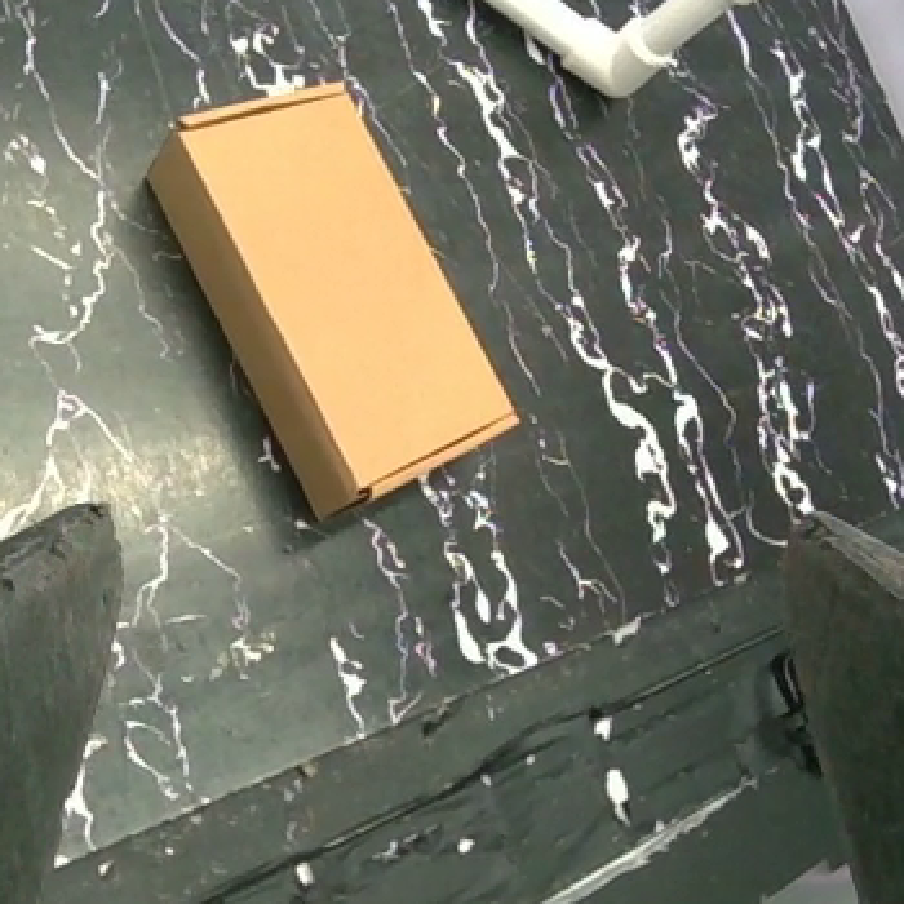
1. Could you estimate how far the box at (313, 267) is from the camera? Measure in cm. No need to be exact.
Roughly 49cm.
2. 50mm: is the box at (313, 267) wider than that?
Yes.
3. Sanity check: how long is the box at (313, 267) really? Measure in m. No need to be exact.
Around 0.18m long.
